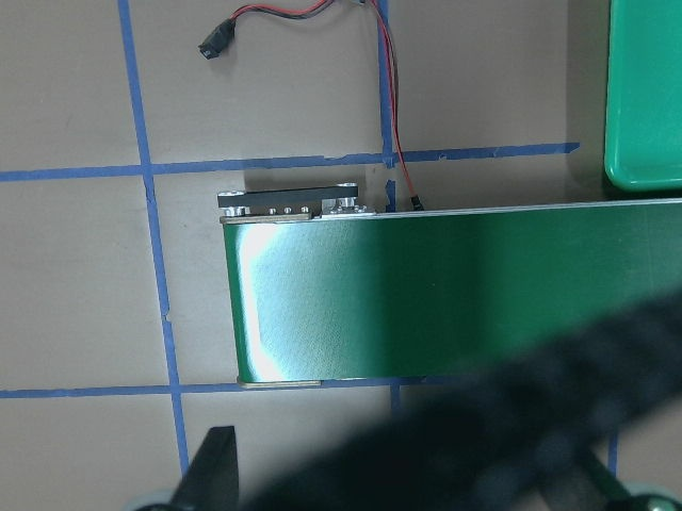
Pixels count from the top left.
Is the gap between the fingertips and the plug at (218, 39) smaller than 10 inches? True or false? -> False.
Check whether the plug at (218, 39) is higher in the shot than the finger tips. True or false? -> True.
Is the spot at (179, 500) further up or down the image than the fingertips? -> Down.
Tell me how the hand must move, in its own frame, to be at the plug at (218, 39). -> 5.0 inches to the left, then 8.7 inches up, then 12.3 inches forward.
